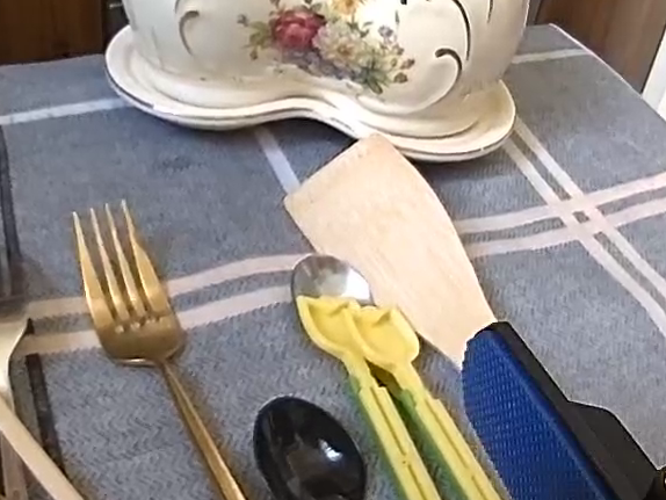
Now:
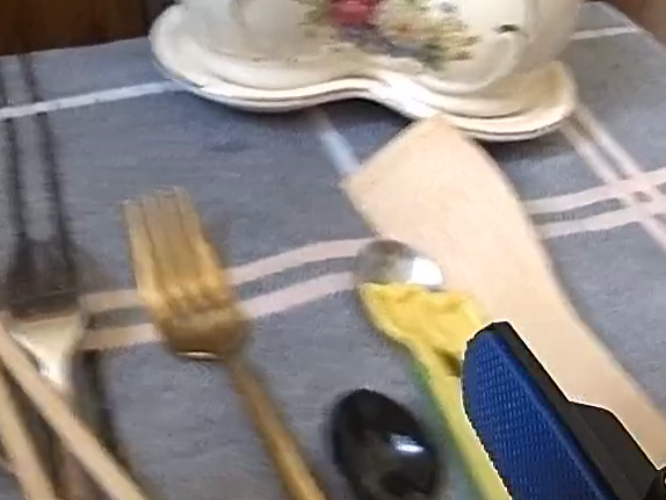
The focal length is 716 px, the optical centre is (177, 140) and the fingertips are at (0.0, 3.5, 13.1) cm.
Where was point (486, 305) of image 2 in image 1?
[417, 319]
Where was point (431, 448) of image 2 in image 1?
[357, 455]
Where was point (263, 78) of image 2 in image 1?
[209, 97]
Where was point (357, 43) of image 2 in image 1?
[301, 65]
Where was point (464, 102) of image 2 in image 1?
[404, 123]
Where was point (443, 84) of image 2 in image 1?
[383, 105]
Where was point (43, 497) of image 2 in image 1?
out of view
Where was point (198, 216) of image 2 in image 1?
[137, 230]
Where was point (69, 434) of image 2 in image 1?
[11, 434]
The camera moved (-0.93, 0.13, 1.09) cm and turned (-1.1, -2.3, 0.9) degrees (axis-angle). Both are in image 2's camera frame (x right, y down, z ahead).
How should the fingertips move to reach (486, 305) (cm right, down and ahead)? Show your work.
Same point in image 1: (417, 319)
Lens distortion: too large to triangulate
Depth ≈ 21.2 cm
Right of the camera ≈ 10.0 cm
Down from the camera ≈ 5.3 cm
From the fingertips = (right, down, depth) − fingertips = (10.0, 5.3, 21.2) − (0.0, 3.5, 13.1) = (10.0, 1.8, 8.1) cm
Between the fingers? no
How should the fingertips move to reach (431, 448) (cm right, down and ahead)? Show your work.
Same point in image 1: (357, 455)
Lens distortion: too large to triangulate
Depth ≈ 17.2 cm
Right of the camera ≈ 6.8 cm
Down from the camera ≈ 8.3 cm
From the fingertips = (right, down, depth) − fingertips = (6.8, 8.3, 17.2) − (0.0, 3.5, 13.1) = (6.8, 4.8, 4.1) cm
Between the fingers? no
